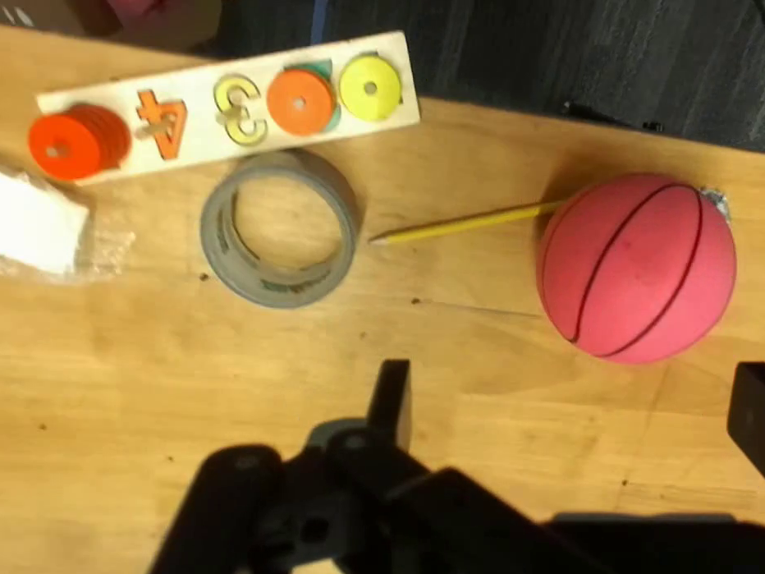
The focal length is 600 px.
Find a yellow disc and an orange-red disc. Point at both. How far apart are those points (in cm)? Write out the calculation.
Yellow disc: at (371, 87), depth ≈ 35.2 cm
Orange-red disc: at (302, 103), depth ≈ 34.0 cm
Offset across the image ≈ 3.9 cm
Depth offset = 35.2 - 34.0 = 1.2 cm
Total distance = sqrt(offset across the image^2 + depth offset^2) = sqrt(3.9^2 + 1.2^2) = 4.1 cm
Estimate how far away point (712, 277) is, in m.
0.32
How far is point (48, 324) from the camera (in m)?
0.42
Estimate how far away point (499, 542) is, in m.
0.08
